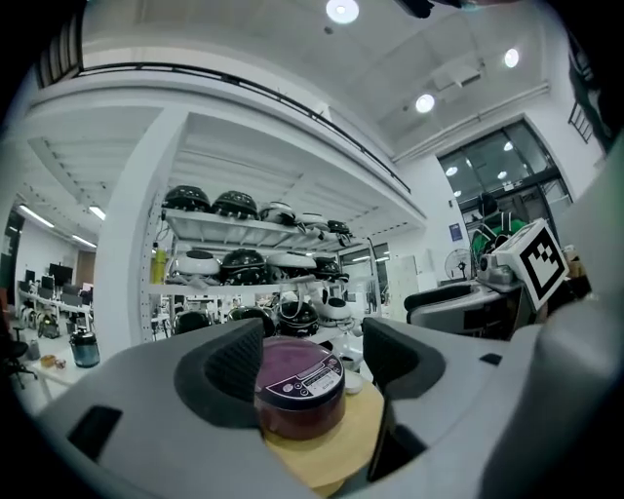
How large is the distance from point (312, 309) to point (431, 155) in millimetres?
5640

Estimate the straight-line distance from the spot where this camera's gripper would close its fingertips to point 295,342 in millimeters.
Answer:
440

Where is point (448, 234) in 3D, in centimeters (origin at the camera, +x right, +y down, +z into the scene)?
(368.0, -35.3, 318.7)

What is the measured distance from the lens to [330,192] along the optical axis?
242.7cm

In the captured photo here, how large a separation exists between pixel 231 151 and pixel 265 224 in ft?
3.920

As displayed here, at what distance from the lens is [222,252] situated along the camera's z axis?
4.216 ft

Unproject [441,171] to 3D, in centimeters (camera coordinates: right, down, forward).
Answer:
(383.3, -230.9, 332.5)

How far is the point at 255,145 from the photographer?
111.7cm

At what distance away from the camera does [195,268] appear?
67.1cm

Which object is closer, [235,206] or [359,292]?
[235,206]

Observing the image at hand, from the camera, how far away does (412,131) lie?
11.443 ft

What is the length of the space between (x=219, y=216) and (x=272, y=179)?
1.405m

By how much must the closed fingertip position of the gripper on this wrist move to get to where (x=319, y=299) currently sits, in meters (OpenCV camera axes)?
(0.030, 0.324, 0.914)

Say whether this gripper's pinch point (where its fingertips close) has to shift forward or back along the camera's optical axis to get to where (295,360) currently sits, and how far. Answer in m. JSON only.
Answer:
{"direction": "forward", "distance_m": 0.230}

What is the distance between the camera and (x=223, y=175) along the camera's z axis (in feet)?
5.535

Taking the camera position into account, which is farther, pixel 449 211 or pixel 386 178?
pixel 449 211

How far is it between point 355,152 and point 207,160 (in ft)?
6.005

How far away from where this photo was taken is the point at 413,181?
403.1 centimetres

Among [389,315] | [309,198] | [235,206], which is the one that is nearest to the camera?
[235,206]

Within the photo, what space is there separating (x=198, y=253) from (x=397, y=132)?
5778 mm

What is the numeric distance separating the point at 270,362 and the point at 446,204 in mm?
5088

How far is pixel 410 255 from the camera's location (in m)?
3.802

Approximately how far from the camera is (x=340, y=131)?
2.208 meters

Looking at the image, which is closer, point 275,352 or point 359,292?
point 275,352

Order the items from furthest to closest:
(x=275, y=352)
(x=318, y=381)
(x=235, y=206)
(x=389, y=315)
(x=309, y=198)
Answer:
(x=389, y=315)
(x=309, y=198)
(x=235, y=206)
(x=275, y=352)
(x=318, y=381)

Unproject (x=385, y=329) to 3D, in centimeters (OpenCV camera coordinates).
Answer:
(3.9, 4.5, 7.0)

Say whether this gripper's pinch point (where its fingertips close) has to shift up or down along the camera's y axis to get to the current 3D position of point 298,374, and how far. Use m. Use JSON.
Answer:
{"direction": "down", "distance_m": 0.245}
